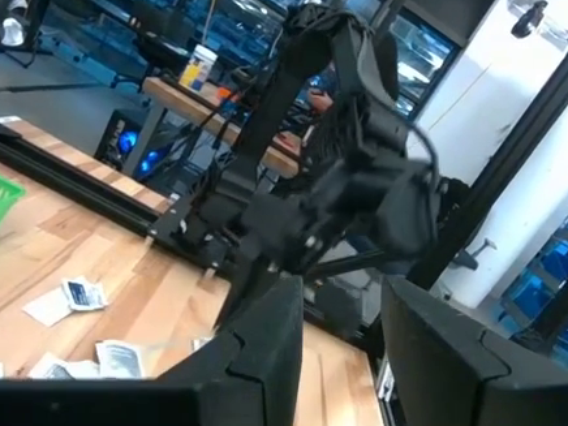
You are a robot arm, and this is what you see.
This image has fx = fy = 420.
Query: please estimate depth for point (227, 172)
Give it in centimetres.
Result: It's 63.3 centimetres away.
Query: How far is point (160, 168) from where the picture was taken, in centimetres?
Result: The depth is 252.7 centimetres.
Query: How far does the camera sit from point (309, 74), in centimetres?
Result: Somewhere near 60.5 centimetres.
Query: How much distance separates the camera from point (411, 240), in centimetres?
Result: 34.1 centimetres or so.
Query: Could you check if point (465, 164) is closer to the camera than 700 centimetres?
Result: yes
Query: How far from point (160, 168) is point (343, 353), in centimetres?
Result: approx 207.8 centimetres
